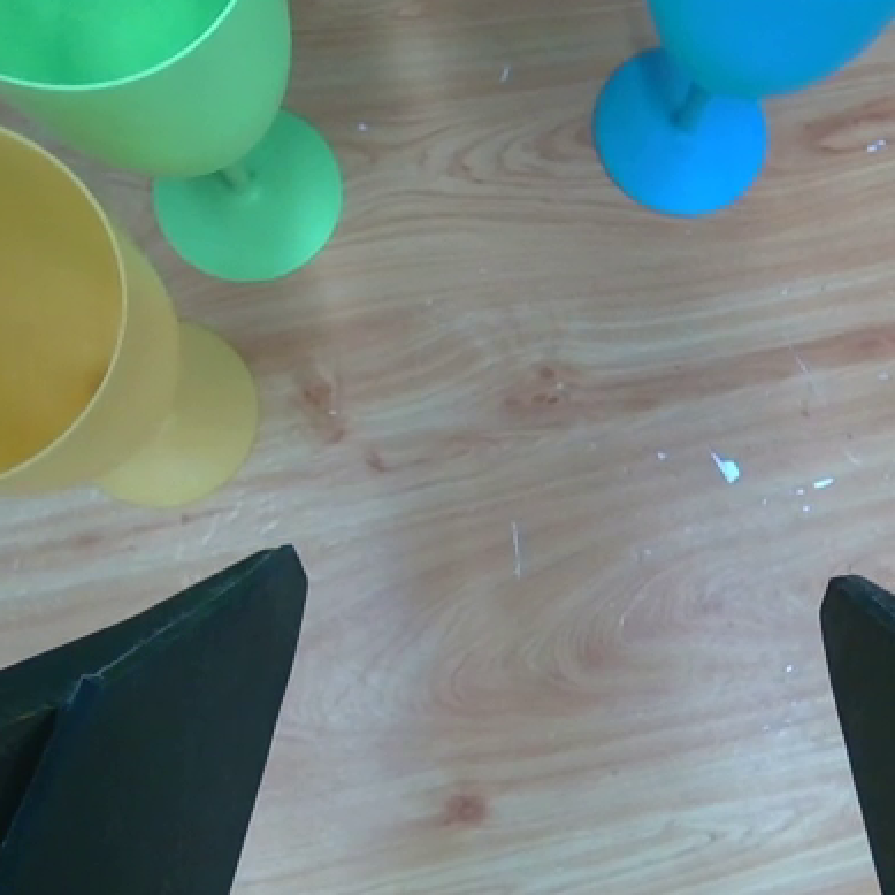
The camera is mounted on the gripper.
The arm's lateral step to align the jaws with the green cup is 14.0 centimeters to the left.
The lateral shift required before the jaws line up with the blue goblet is 4.9 centimeters to the right.
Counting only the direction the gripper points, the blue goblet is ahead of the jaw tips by 15.8 centimeters.
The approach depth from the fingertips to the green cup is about 20.0 centimeters.
